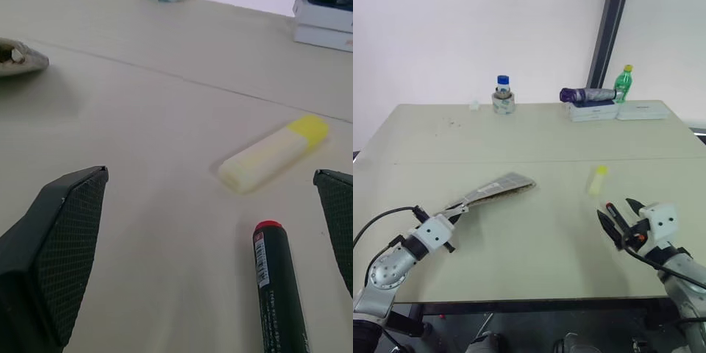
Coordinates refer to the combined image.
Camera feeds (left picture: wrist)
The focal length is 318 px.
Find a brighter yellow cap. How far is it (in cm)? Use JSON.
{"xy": [310, 129], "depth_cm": 24.7}
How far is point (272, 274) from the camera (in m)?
0.14
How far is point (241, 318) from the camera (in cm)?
13.5
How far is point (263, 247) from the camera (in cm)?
15.3
